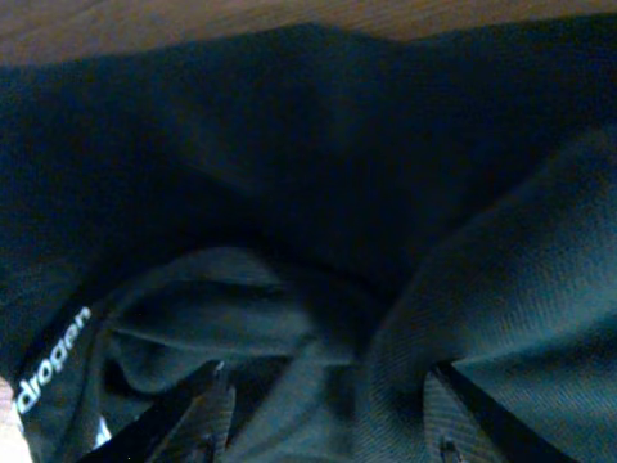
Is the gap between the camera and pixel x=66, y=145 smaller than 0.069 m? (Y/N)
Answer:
N
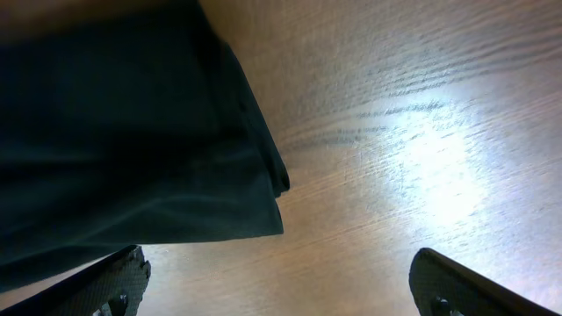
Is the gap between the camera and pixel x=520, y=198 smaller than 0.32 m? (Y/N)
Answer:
Y
